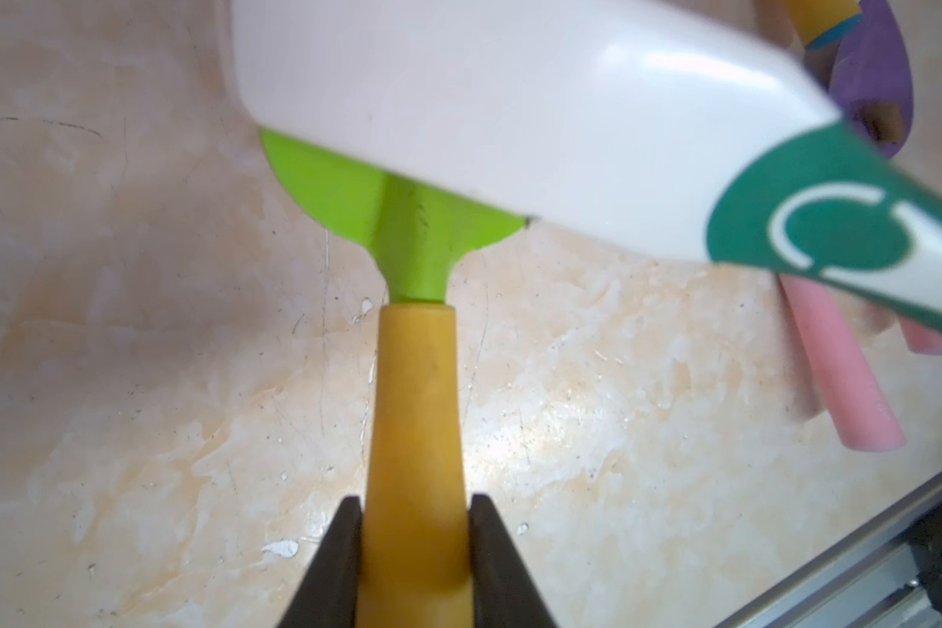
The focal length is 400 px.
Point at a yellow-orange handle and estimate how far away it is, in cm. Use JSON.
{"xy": [413, 606], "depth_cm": 6.7}
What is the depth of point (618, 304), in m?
0.237
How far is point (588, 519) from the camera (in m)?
0.230
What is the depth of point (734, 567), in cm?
24.6
